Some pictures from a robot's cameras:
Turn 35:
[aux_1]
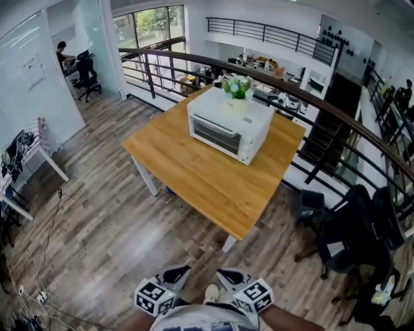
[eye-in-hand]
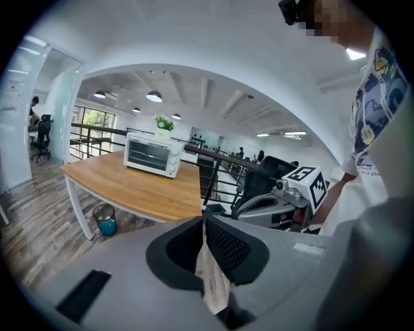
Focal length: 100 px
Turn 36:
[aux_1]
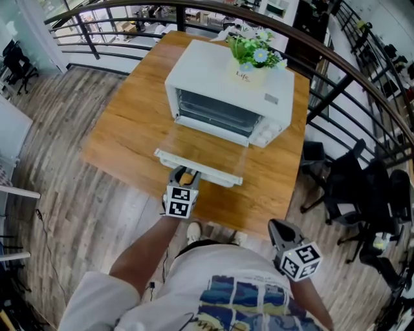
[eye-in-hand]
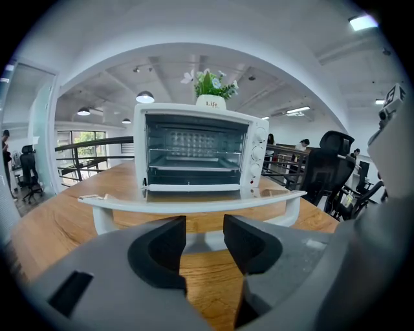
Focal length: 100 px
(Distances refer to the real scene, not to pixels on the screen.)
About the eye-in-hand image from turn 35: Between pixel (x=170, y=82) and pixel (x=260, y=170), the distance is 491cm.
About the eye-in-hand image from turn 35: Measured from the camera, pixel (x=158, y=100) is 277cm away.
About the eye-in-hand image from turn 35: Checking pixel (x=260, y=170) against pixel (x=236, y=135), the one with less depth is pixel (x=260, y=170).
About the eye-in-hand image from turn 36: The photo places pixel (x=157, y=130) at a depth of 33cm.
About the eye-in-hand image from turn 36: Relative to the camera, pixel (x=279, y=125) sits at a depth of 472cm.
